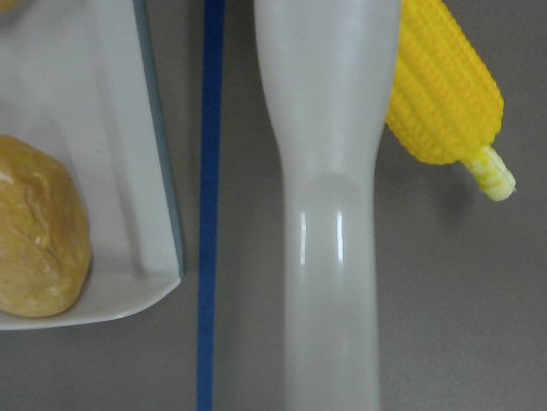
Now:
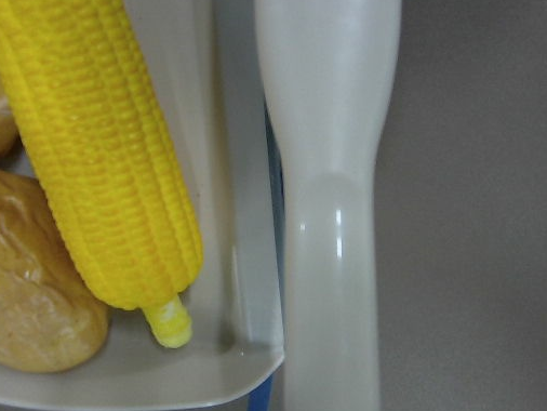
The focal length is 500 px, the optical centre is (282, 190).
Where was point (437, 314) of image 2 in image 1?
hidden
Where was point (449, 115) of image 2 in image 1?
hidden
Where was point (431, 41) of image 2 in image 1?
hidden
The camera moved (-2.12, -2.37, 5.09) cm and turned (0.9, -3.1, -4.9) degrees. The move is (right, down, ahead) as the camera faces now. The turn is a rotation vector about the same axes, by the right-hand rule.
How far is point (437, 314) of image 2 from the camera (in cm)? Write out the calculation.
In image 1: hidden, so can't triangulate
Depth by eye ≈ 22.8 cm
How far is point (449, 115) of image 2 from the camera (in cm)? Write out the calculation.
In image 1: hidden, so can't triangulate
Depth by eye ≈ 20.4 cm
